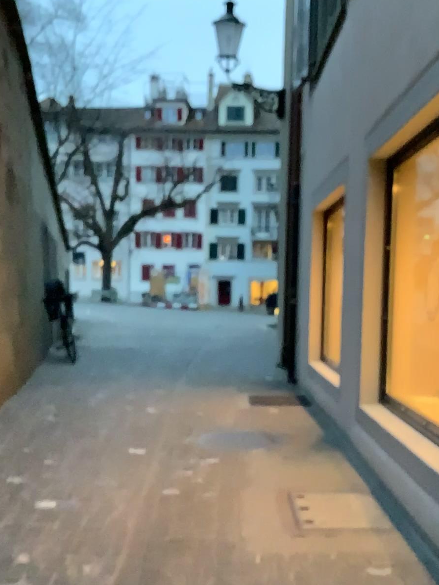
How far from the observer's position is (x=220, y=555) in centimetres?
336

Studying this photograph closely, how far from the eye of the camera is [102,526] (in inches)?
147

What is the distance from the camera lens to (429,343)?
4415 millimetres

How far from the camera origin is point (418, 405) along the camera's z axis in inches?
178

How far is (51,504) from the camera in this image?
4.05 m

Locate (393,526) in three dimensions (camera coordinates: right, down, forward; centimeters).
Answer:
(85, 115, 377)

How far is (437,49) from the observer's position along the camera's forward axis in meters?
3.58

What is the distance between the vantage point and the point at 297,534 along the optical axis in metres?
3.62

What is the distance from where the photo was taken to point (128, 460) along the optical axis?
489 cm

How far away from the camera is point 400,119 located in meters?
4.27
